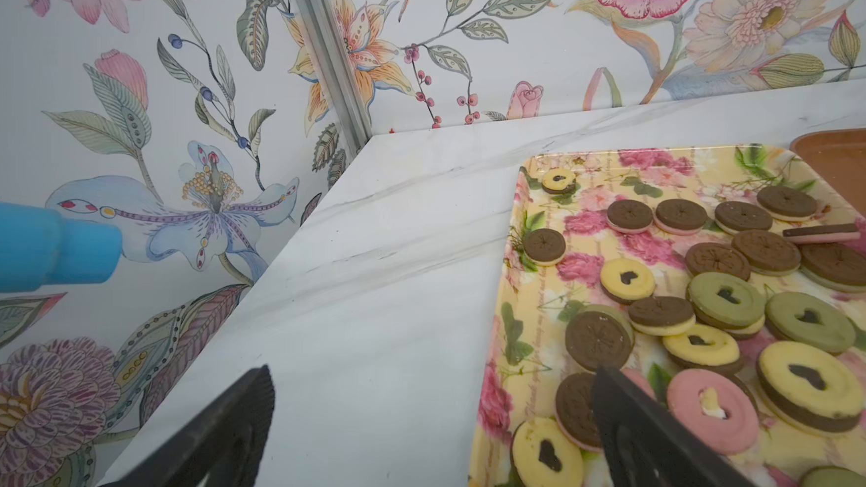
> Along the gripper's forward direction, how far do the fingertips have left to the flowered tray located at (704, 174), in mm?
203 millimeters
> need to line the fingers up with the flowered tray located at (704, 174), which way, left or right?
right
